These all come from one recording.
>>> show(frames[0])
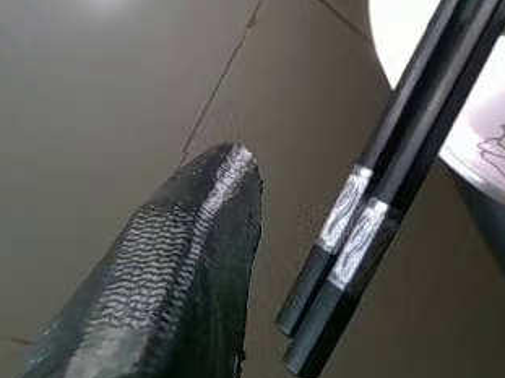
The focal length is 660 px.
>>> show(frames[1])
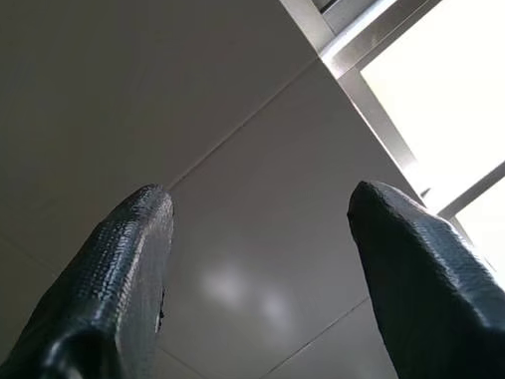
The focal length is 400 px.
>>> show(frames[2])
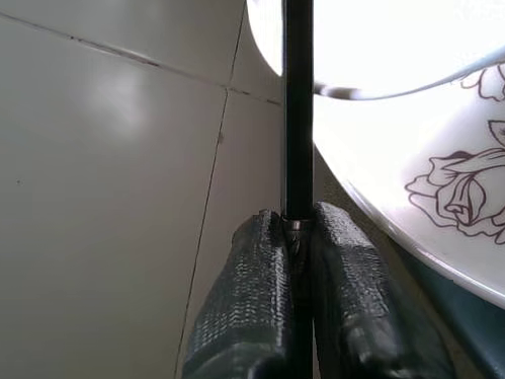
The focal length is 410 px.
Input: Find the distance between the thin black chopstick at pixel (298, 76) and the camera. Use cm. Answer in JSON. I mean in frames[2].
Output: {"result_cm": 9}
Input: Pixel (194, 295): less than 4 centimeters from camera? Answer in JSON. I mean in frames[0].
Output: {"result": false}
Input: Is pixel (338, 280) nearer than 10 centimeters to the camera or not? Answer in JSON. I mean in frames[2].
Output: {"result": true}
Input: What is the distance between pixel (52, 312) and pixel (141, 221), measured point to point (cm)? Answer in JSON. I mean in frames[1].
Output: {"result_cm": 2}
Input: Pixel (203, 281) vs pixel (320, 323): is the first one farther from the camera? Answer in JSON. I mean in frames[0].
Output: {"result": false}
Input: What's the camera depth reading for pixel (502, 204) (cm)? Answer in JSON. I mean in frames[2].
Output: {"result_cm": 10}
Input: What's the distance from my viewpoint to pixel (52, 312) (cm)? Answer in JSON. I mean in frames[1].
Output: {"result_cm": 6}
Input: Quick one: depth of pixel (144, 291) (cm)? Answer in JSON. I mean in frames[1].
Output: {"result_cm": 7}
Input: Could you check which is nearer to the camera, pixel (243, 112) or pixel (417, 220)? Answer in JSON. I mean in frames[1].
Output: {"result": "pixel (417, 220)"}
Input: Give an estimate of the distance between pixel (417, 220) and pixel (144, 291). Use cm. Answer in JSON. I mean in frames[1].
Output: {"result_cm": 5}
